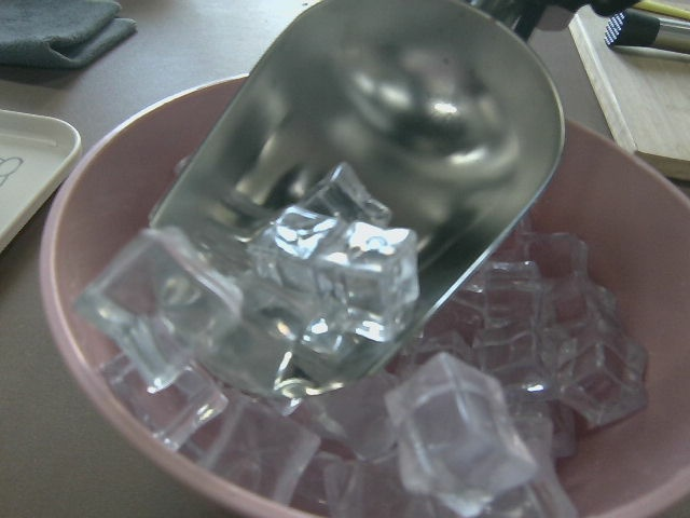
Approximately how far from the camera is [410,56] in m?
0.184

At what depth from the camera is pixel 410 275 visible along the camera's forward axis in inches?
5.94

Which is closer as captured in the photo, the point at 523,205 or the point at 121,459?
the point at 523,205

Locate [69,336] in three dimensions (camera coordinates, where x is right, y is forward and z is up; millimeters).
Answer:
(-68, 123, -18)

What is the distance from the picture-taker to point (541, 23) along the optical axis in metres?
0.206

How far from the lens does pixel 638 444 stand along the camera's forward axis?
0.471 ft

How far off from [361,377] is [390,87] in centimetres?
10.7

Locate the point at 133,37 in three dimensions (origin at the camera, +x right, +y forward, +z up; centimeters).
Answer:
(-18.1, 42.7, 19.2)

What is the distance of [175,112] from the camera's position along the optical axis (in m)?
0.191

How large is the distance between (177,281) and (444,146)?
0.354ft

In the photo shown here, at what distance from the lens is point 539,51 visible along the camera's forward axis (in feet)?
1.554

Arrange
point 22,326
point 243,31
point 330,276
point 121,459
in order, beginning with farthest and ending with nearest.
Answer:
point 243,31 > point 22,326 > point 121,459 > point 330,276

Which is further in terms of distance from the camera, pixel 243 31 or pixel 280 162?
pixel 243 31

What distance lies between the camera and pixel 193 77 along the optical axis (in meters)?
0.390

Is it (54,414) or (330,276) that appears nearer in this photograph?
(330,276)

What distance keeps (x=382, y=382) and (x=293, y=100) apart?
0.102 m

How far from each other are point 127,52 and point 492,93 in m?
0.339

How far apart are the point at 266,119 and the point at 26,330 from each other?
151 mm

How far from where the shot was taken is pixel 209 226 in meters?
0.169

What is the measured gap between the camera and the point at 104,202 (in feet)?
0.561

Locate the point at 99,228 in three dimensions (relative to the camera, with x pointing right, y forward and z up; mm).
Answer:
(-82, 168, 11)

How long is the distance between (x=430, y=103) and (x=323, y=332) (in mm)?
98

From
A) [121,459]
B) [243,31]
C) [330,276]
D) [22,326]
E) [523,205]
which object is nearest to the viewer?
[330,276]
